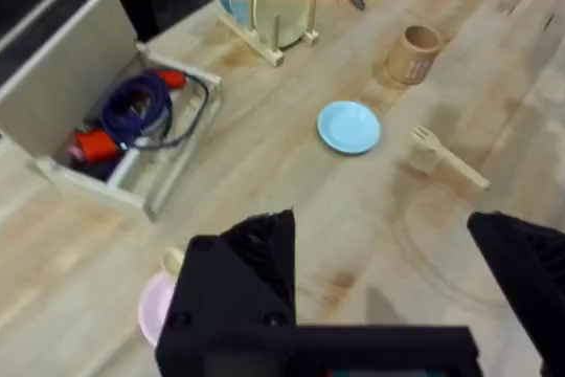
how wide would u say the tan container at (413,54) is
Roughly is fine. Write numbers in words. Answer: six centimetres
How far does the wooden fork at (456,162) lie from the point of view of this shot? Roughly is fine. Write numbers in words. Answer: forty-eight centimetres
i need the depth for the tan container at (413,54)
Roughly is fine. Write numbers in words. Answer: forty-nine centimetres
